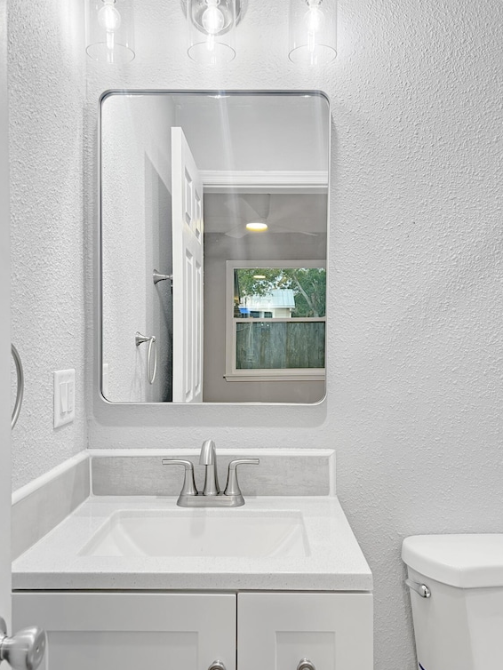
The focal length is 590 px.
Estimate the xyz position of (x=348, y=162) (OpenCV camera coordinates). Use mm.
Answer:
(249, -441, 1515)

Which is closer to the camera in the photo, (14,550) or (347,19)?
(14,550)

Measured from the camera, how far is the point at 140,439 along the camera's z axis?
151 cm

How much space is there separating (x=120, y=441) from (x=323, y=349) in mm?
571

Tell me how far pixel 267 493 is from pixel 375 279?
606 mm

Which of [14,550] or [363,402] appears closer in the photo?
[14,550]

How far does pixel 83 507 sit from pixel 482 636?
942 millimetres

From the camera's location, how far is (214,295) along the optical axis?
1519 mm

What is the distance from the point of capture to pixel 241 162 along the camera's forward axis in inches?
59.8

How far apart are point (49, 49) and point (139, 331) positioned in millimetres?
659

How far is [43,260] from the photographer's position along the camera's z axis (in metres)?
1.23

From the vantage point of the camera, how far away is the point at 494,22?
1.51 m

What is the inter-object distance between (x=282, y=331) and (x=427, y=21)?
871mm

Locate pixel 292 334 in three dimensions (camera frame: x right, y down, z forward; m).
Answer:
(0.11, 0.00, 1.50)

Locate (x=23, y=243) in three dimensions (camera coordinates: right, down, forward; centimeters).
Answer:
(-43, -17, 113)

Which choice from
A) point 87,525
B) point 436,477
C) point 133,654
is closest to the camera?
point 133,654

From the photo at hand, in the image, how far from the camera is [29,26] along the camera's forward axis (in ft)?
3.84

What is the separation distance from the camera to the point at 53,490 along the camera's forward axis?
4.06 feet

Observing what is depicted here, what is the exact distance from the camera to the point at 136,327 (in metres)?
1.51

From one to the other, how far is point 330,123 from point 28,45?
718 mm

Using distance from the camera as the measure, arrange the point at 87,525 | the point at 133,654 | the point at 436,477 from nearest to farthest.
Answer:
the point at 133,654
the point at 87,525
the point at 436,477

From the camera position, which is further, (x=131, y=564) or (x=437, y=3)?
(x=437, y=3)

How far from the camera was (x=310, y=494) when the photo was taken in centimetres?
147
